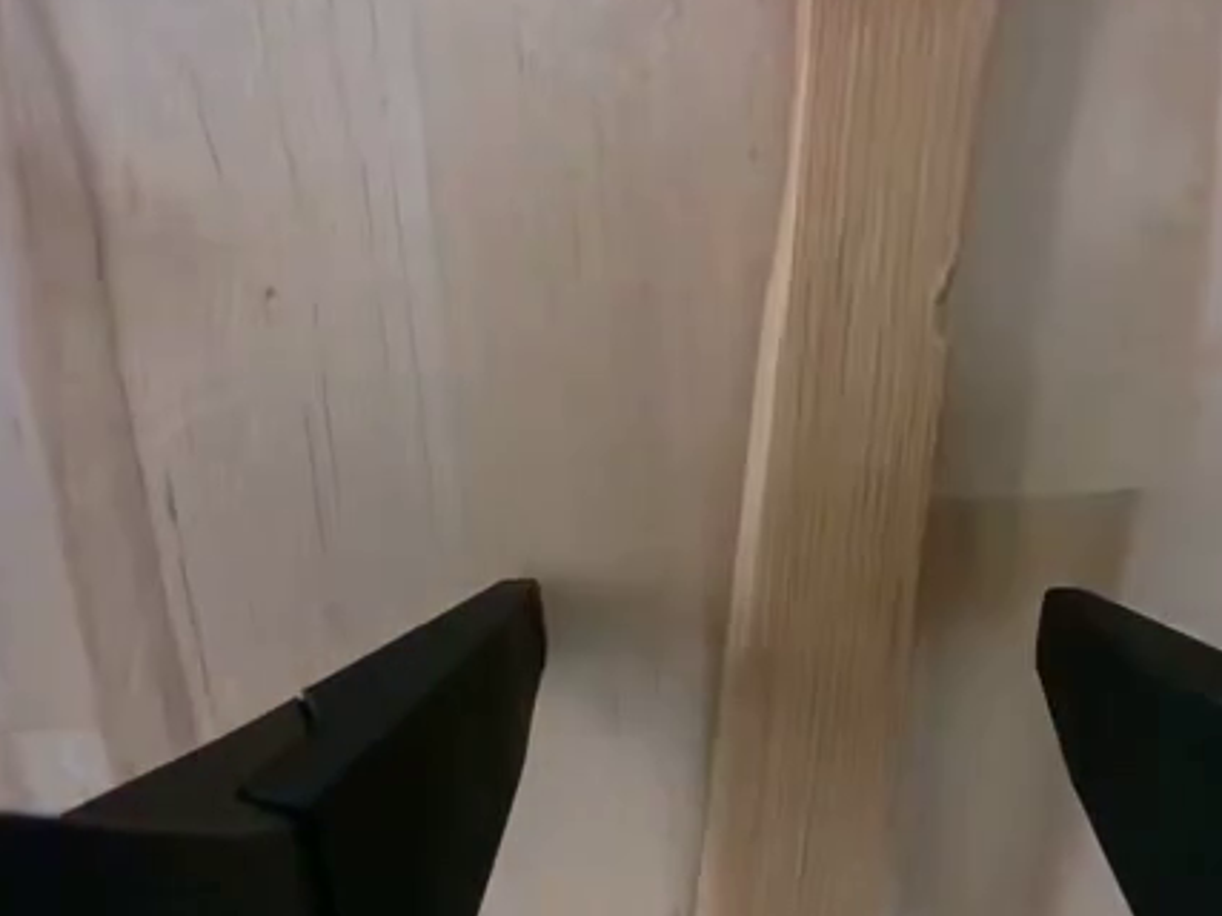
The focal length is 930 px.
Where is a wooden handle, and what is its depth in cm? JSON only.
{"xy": [894, 15], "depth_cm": 9.7}
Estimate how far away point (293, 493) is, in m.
0.102
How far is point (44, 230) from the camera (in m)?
0.094
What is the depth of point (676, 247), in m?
0.101
